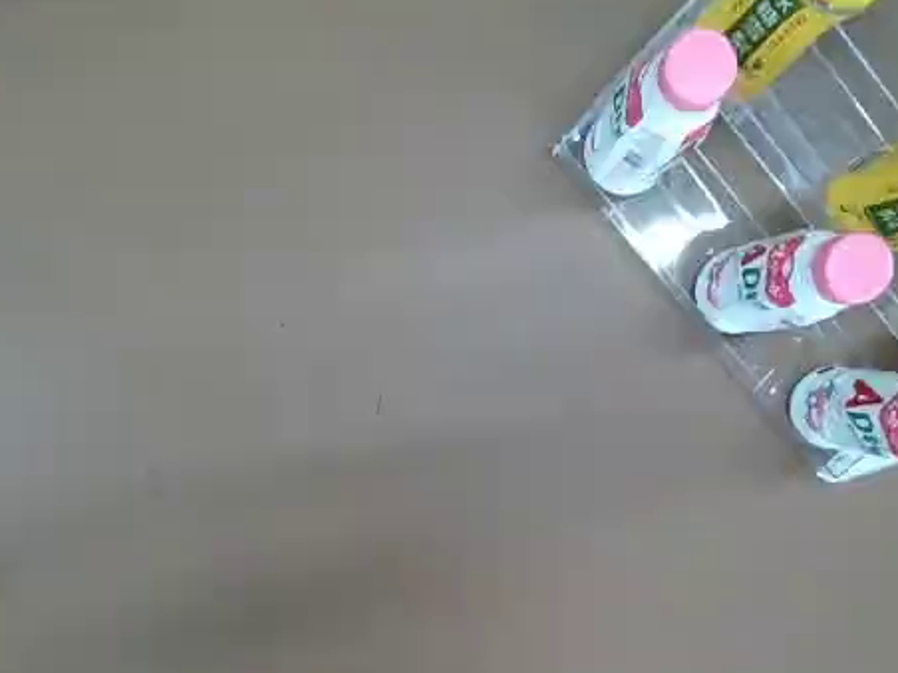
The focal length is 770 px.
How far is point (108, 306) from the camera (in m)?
0.607
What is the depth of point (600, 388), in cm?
62.3
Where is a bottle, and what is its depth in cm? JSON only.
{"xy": [662, 106], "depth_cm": 42.7}
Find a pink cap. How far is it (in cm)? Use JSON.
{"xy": [698, 70], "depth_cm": 40.5}
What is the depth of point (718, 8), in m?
0.446
